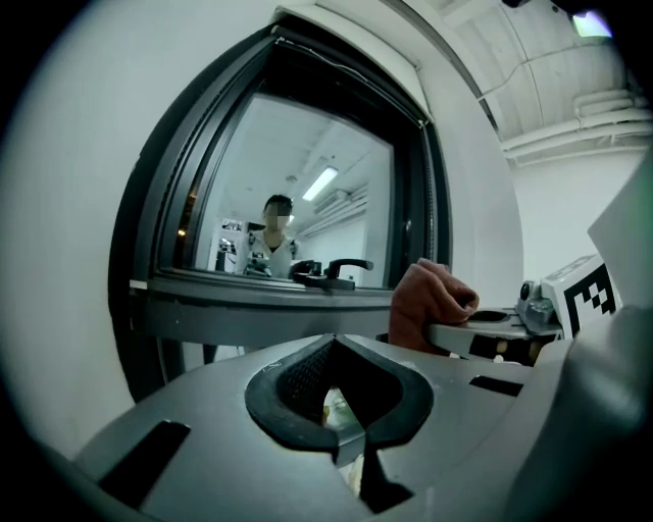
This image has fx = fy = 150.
**Question:** What's the depth to the surface at (329, 291)? Use centimeters. Digits only.
**Answer:** 32.0

**Question:** What's the depth to the surface at (190, 201)? Use centimeters. Digits only.
**Answer:** 24.4

**Question:** What's the depth to the surface at (445, 344)? Use centimeters. Digits only.
**Answer:** 11.5

